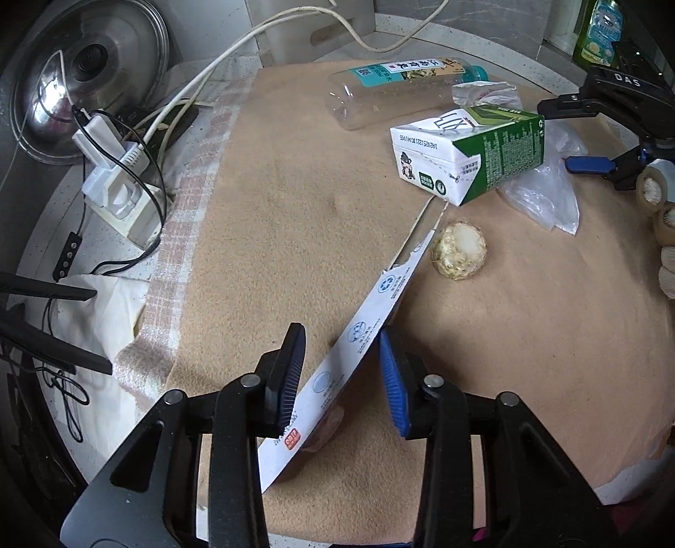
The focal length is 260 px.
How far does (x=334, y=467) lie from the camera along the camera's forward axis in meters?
0.11

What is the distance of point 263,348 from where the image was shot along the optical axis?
0.14 meters

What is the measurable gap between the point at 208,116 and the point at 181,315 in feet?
0.85

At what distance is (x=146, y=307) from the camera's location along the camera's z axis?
16.1 cm

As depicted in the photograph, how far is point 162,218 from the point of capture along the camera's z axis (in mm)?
182

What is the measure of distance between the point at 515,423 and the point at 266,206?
0.19 m

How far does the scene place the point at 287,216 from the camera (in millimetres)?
176

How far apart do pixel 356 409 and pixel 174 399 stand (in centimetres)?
9.3

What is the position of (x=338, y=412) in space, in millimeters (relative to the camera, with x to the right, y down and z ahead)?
(0, 76, 121)

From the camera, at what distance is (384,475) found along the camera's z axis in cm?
10.5

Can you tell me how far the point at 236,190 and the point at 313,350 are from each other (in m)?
0.14

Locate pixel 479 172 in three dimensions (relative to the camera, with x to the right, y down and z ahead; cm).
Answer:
(7.9, -5.3, 12.4)

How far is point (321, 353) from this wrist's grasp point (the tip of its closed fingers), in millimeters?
17

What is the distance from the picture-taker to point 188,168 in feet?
0.69

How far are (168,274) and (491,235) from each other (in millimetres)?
239

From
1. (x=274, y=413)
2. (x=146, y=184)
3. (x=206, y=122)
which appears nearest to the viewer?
(x=274, y=413)

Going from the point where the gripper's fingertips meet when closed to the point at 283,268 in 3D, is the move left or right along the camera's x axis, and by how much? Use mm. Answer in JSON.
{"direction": "left", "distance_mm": 34}

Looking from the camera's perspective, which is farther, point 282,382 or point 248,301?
point 248,301

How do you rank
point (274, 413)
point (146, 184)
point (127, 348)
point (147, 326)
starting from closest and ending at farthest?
point (274, 413)
point (127, 348)
point (147, 326)
point (146, 184)

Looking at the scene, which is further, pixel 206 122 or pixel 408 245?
pixel 206 122

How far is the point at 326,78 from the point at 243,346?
287mm

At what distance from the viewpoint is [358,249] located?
0.529ft

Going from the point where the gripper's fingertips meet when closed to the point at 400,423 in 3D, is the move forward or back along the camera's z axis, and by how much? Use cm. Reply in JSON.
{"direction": "back", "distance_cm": 6.3}

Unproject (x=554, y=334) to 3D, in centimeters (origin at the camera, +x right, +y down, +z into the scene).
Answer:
(14.4, 4.5, 12.4)

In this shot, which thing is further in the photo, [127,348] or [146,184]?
[146,184]

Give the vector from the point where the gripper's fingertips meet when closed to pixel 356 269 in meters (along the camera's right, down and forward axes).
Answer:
(0.011, -0.033, 0.026)

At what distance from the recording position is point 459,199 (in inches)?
5.13
